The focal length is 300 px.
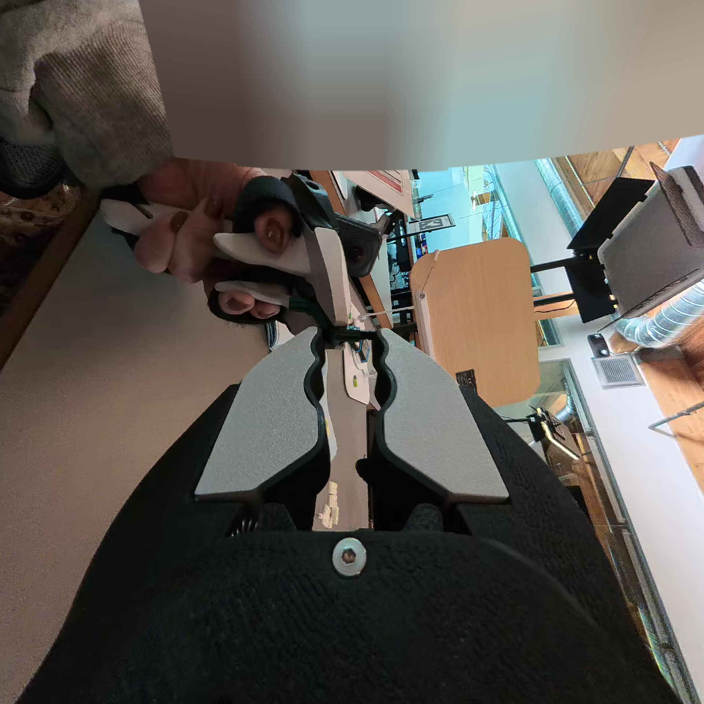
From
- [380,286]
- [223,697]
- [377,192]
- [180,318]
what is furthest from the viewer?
[380,286]

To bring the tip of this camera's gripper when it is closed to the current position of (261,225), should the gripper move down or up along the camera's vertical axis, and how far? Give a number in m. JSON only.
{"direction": "up", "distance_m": 0.054}

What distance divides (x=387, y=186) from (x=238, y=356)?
52.1cm

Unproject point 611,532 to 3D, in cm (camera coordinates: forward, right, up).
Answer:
(307.8, 270.8, -188.2)

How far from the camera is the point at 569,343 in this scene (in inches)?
150.61

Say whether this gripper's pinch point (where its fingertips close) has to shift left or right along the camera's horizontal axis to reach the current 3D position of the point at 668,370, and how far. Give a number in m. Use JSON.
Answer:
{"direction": "right", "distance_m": 3.555}

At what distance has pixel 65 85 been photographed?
134mm

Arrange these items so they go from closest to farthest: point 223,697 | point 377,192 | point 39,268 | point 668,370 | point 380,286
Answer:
1. point 223,697
2. point 39,268
3. point 377,192
4. point 380,286
5. point 668,370

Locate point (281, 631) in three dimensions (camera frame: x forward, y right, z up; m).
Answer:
(0.042, -0.010, -0.040)

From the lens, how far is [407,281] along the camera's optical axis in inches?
119.52

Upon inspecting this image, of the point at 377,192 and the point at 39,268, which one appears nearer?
the point at 39,268

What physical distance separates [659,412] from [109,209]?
4.716 metres

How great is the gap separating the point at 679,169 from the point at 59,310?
0.913m

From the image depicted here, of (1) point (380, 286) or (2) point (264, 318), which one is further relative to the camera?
(1) point (380, 286)

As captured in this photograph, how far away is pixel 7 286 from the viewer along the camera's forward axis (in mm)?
407

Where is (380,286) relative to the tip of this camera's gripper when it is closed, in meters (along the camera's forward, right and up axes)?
(0.696, 0.081, 0.179)

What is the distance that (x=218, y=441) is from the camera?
75 millimetres

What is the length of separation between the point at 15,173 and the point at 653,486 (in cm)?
456.3

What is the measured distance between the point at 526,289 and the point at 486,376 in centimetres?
19.0

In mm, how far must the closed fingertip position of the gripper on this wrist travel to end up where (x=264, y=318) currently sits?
62

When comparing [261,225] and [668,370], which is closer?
[261,225]

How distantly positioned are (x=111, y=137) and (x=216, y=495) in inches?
7.49

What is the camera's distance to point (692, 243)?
0.480 meters

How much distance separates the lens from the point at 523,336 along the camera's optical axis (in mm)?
607

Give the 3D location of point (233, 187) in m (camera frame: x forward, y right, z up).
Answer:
(0.166, -0.067, 0.093)

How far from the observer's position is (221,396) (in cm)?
8.9

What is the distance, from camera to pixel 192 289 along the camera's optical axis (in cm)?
24.5
